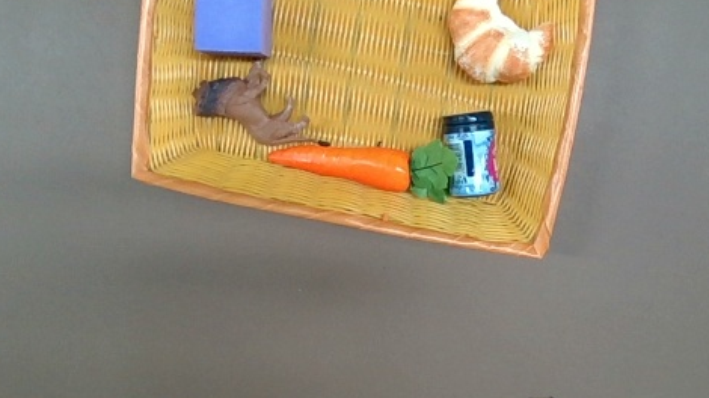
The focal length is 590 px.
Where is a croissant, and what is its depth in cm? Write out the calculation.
Position in the image: (495, 50)
Edges: (455, 1), (534, 70)
Span in the image = sqrt((534 - 455)^2 + (70 - 1)^2) = 105 px
Physical span: about 9.6 cm
Distance from the camera = focal length * physical span / span in the image = 590 * 9.6 / 105 = 53.9 cm
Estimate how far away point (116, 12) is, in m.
0.58
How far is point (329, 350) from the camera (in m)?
0.62
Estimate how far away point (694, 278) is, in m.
0.60
